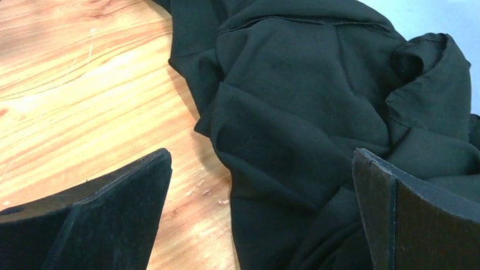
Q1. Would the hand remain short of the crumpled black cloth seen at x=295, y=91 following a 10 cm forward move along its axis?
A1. no

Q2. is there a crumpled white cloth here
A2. no

